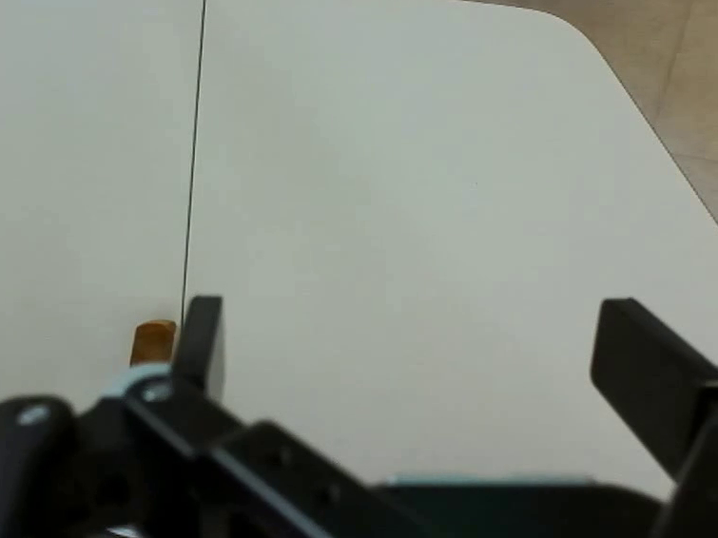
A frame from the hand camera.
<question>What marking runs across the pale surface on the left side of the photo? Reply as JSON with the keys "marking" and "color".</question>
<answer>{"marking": "thin line", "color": "dark"}</answer>
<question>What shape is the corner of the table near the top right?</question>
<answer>The table's corner is rounded.</answer>
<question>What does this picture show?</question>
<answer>A robot gripper's black fingers are held over a pale tabletop, with a small brown object partly hidden at the lower left and a tan floor in the top right corner.</answer>
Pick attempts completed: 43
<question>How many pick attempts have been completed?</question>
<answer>43 pick attempts</answer>
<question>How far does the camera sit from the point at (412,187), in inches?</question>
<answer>Close to 18.2 inches.</answer>
